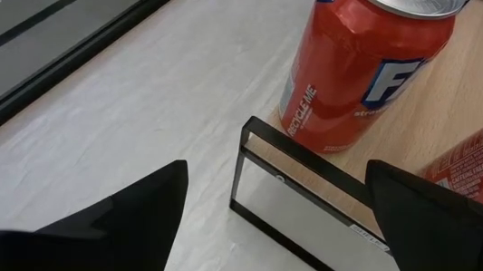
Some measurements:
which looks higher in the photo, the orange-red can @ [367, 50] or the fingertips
the orange-red can @ [367, 50]
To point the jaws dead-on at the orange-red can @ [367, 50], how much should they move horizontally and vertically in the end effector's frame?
right: 0.041 metres, then up: 0.041 metres
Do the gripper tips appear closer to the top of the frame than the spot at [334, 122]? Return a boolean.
false
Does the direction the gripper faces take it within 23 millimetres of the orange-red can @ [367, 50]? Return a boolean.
false
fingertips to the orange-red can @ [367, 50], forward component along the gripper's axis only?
approx. 0.032 metres
